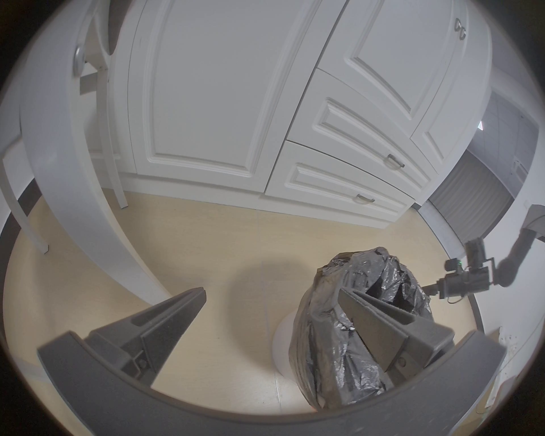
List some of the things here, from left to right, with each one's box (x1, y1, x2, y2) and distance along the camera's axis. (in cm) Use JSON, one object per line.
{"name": "white cabinet", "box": [265, 141, 413, 223], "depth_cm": 42.2}
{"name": "white cabinet", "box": [288, 70, 437, 198], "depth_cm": 30.5}

